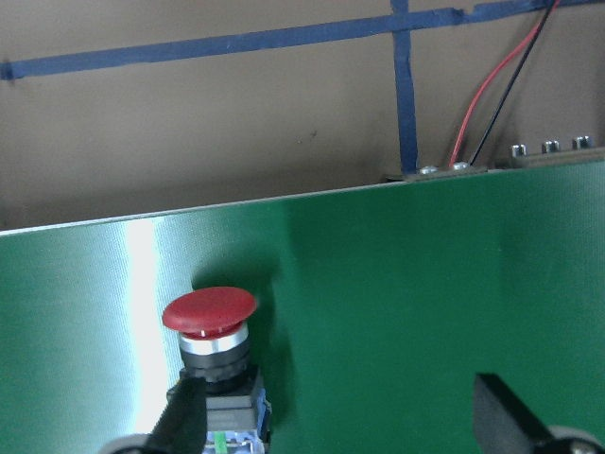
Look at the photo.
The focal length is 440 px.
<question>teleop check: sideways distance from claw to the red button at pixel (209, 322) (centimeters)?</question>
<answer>5.1 left</answer>
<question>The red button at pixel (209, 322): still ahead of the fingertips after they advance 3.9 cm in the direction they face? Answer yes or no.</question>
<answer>no</answer>
